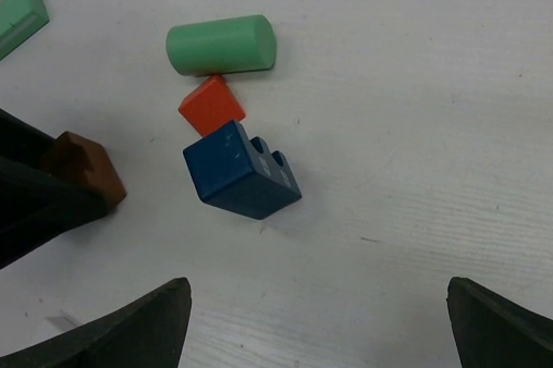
Give me the longest visible dimension of the brown block near (x=78, y=160).
Answer:
5.1 cm
Can you measure the blue block near (x=243, y=179) to the red block near (x=211, y=106)?
Answer:
8.5 cm
Nearer to camera: the blue block near (x=243, y=179), or the red block near (x=211, y=106)?
Answer:
The blue block
How far off is the brown block near (x=78, y=160) from whoever took this picture?
Answer:
26.1 cm
